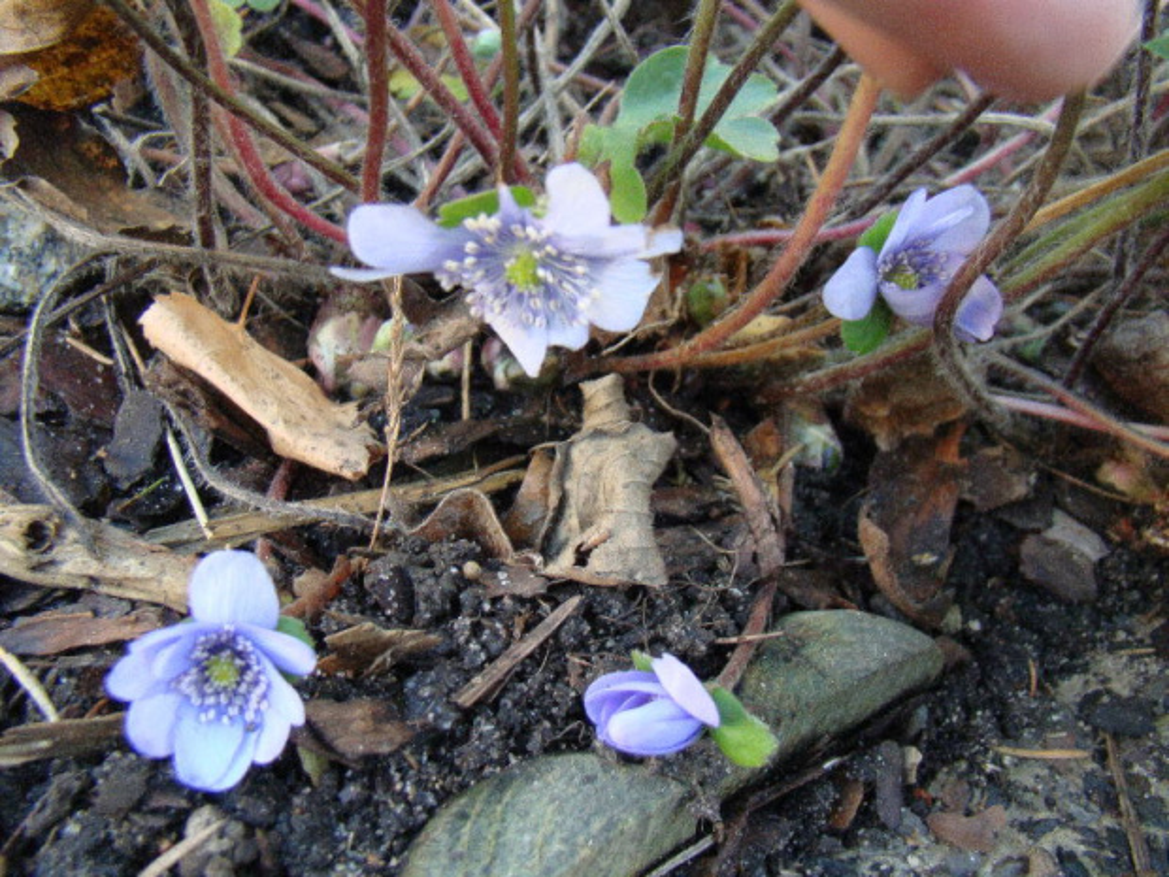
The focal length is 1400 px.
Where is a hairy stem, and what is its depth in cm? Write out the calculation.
Pixel: (783, 261)
Edges: (647, 370), (877, 87)
Apparent span = √((877 - 647)² + (370 - 87)²) = 365 px
True span ≈ 3.2 cm
Distance = focal length · true span / apparent span = 1400 · 3.2 / 365 = 12.3 cm
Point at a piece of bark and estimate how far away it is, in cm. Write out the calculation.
Pixel: (263, 387)
Edges: (151, 306), (368, 466)
Apparent span = √((368 - 151)² + (466 - 306)²) = 270 px
True span ≈ 2.6 cm
Distance = focal length · true span / apparent span = 1400 · 2.6 / 270 = 13.5 cm
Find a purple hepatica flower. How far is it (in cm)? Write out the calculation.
Pixel: (526, 263)
Edges: (349, 244), (655, 278)
Apparent span = √((655 - 349)² + (278 - 244)²) = 308 px
True span ≈ 2.7 cm
Distance = focal length · true span / apparent span = 1400 · 2.7 / 308 = 12.3 cm
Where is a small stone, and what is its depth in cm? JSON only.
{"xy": [1064, 559], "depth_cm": 15.4}
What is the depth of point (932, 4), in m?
0.098
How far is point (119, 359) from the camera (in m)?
0.144
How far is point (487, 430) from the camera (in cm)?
14.5
